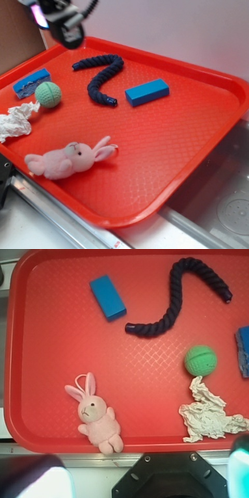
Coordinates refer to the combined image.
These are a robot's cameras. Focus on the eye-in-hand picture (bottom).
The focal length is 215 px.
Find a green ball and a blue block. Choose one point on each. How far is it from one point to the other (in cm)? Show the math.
Green ball: pixel (201, 360), depth ≈ 26.0 cm
Blue block: pixel (108, 297), depth ≈ 28.5 cm
Gap across the image ≈ 14.8 cm
Depth gap = 28.5 − 26.0 = 2.5 cm
Straight-line distance = √(gap across the image² + depth gap²) = √(14.8² + 2.5²) = 15.0 cm
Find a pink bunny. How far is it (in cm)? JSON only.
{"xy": [95, 414], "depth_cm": 25.0}
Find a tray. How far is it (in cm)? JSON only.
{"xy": [52, 362], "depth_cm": 28.6}
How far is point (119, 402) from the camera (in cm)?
28.2
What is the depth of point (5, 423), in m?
0.266
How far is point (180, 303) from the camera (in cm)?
28.2
